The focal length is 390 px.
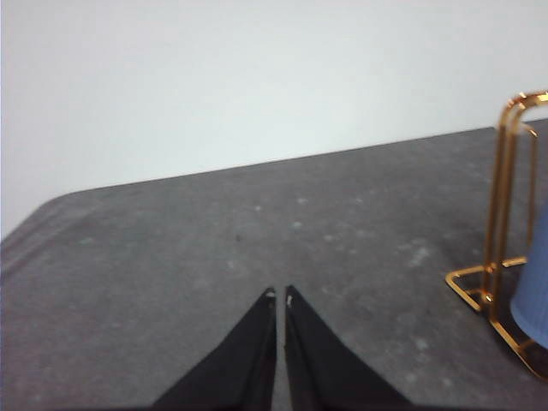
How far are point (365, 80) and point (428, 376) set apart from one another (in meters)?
0.530

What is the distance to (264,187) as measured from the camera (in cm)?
62.7

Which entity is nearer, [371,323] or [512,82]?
[371,323]

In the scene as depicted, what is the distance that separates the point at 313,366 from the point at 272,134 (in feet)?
2.132

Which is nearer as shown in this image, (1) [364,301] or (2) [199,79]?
(1) [364,301]

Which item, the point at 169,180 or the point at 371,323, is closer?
the point at 371,323

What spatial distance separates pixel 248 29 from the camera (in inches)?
24.82

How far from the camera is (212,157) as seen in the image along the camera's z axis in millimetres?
714

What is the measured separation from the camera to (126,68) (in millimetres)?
637

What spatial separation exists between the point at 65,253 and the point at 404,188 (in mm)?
470

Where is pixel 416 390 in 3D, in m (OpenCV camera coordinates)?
(0.094, 0.128, 0.271)

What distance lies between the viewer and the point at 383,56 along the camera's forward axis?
0.668 metres

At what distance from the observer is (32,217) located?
0.636 m

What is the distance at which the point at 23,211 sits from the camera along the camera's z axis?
0.719 metres

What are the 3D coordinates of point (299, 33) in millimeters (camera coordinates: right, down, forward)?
(31, -283, 640)

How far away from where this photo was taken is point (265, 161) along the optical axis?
28.70 inches

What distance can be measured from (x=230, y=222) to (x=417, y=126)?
416 mm

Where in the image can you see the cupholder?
(503, 188)
